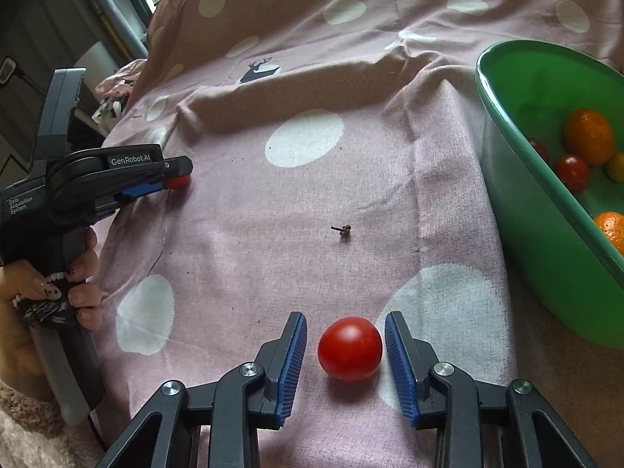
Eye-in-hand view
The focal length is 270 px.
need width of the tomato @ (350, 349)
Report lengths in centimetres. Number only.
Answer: 2.7
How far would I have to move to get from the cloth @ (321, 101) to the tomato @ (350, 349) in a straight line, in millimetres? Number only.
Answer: 210
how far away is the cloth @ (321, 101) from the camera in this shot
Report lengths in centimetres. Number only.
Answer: 21.9
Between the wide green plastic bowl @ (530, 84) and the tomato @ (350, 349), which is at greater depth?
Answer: wide green plastic bowl
